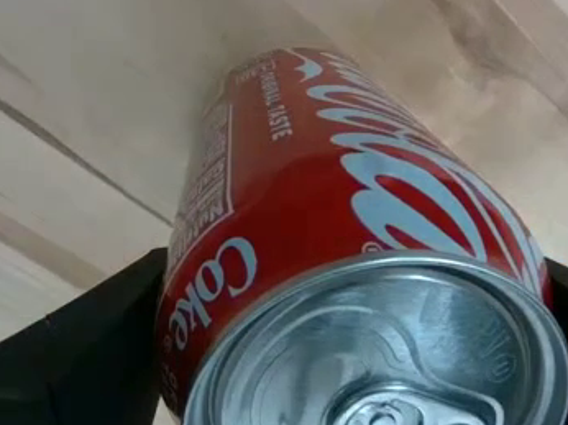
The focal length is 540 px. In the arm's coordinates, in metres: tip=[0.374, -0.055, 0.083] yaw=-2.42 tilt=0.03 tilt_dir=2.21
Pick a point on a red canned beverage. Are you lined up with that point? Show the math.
Red canned beverage: pixel (366, 360)
Spot straight below the gripper: (354, 276)
Error right in the image: about -0.001 m
Error up in the image: about 0.008 m (as if seen from straight overhead; perspective puts the point's pixel below the landing spot)
Image right, in the arm's axes = (cos(yaw), sin(yaw)) = (cos(-2.42), sin(-2.42)) = (-0.751, -0.661)
Image up, in the arm's axes = (-sin(yaw), cos(yaw)) = (0.661, -0.751)
Move = error right * image right + error up * image up = -0.001 * (-0.751, -0.661) + 0.008 * (0.661, -0.751) = (0.006, -0.005) m
Goal = tip + move = (0.374, -0.055) + (0.006, -0.005) = (0.380, -0.060) m
Length of the move = sqrt(0.006^2 + (-0.005)^2) = 0.008 m
Lined up (within 0.02 m)? 0.008 < 0.02, so yes
